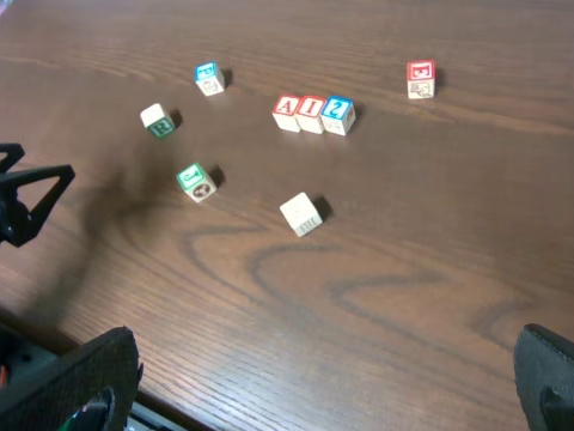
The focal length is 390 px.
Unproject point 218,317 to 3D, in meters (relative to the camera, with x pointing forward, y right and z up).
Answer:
(0.416, -0.071, -0.107)

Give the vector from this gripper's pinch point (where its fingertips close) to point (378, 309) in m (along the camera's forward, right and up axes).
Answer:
(0.271, 0.080, -0.056)

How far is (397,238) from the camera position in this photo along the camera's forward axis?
0.39 metres

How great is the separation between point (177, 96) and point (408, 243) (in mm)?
403

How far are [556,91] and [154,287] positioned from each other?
50.1 centimetres

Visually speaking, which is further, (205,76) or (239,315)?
(205,76)

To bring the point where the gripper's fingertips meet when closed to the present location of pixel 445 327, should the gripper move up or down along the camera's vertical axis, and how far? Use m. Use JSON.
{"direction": "down", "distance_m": 0.067}

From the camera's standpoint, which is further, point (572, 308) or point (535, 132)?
point (535, 132)

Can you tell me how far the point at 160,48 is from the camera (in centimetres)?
64.9

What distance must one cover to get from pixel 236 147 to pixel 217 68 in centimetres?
12.6

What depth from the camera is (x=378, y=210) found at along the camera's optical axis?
16.11 inches

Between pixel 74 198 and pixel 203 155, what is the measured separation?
0.645 feet

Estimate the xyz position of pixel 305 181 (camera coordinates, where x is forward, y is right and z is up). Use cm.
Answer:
(45.4, 2.2, 4.0)

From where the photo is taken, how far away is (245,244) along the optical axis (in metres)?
0.44

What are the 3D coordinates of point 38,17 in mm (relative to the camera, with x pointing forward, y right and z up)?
(817, -497, 398)

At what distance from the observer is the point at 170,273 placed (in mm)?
458

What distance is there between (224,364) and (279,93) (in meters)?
0.34

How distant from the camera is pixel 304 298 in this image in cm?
39.4

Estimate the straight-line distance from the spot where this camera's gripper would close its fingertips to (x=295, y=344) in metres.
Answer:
0.30

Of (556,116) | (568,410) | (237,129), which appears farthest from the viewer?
(237,129)

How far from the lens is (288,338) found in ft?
1.26

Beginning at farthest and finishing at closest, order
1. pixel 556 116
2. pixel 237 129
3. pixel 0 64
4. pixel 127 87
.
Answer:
pixel 0 64 > pixel 127 87 > pixel 237 129 > pixel 556 116

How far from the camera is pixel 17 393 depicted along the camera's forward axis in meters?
0.07

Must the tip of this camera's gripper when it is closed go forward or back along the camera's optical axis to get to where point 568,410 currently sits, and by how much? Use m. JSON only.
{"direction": "back", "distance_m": 0.024}

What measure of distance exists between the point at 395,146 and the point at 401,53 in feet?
0.47

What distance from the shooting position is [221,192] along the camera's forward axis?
485mm

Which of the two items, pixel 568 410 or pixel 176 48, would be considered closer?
pixel 568 410
